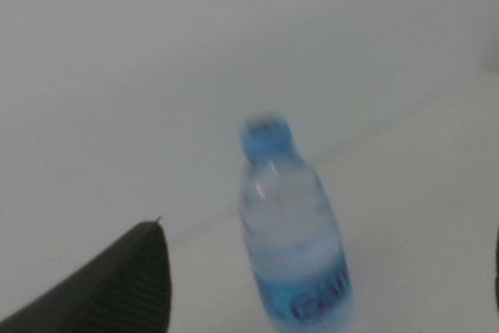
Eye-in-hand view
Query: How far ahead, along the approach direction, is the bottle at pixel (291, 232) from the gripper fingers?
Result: about 18.9 centimetres
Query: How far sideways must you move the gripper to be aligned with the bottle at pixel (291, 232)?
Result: left 1.8 centimetres
